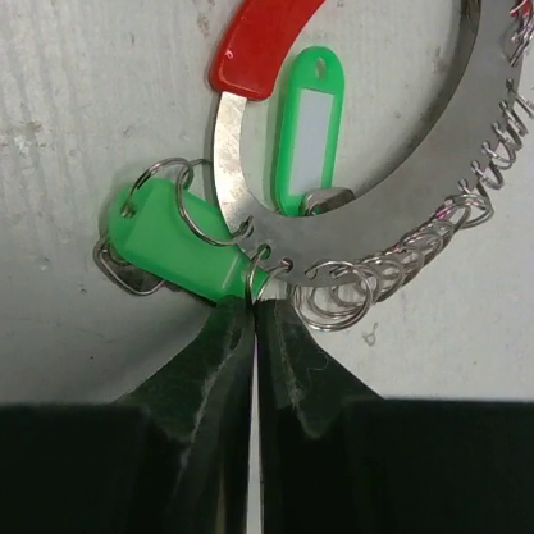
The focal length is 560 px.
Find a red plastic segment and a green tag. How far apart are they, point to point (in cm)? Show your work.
Red plastic segment: at (267, 7), depth ≈ 14.6 cm
Green tag: at (311, 103), depth ≈ 15.5 cm
Offset in the image plane ≈ 2.6 cm
Depth offset = 15.5 - 14.6 = 0.9 cm
Total distance = √(offset in the image plane² + depth offset²) = √(2.6² + 0.9²) = 2.8 cm
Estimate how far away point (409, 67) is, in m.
0.18
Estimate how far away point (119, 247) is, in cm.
13.4
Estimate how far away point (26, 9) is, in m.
0.12
